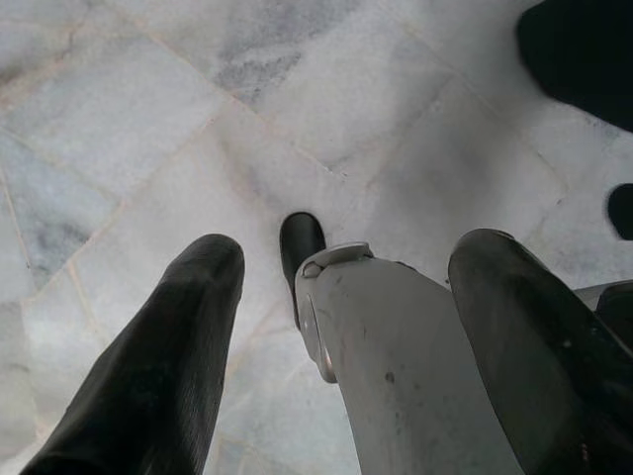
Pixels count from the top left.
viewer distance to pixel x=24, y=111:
0.60 meters
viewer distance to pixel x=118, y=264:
0.62 meters
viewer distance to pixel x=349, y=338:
0.17 meters
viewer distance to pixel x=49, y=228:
0.61 meters
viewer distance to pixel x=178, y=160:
0.62 meters
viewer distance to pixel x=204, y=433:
0.07 meters
